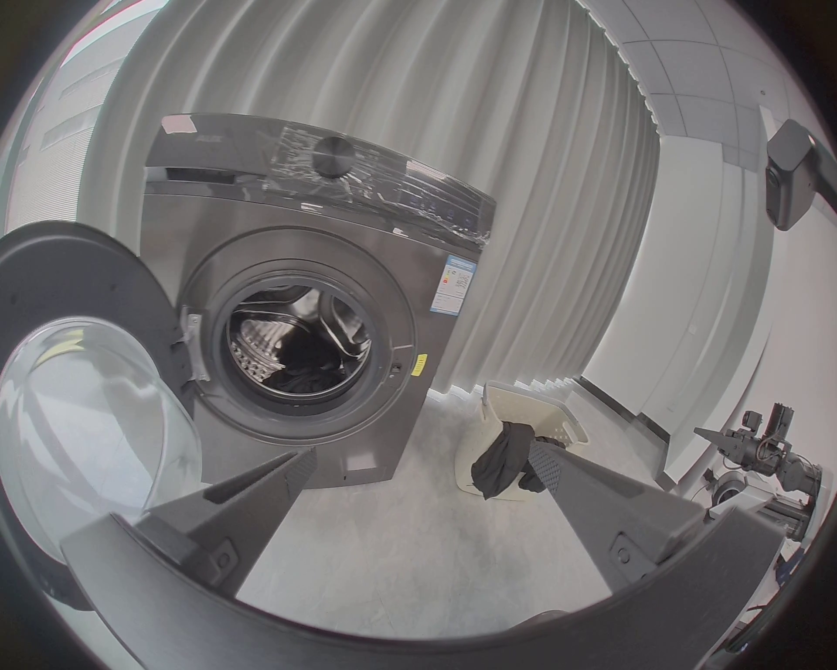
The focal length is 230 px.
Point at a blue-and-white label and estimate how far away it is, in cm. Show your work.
Position in the image: (457, 273)
Opposite edges: (444, 313), (463, 259)
Apparent size = √((463 − 444)² + (313 − 259)²) = 57 px
Actual size ≈ 10.9 cm
Distance = focal length × actual size / apparent size = 230 × 10.9 / 57 = 44.0 cm
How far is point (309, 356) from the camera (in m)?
0.685
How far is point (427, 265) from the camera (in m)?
0.380
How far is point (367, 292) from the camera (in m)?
0.375
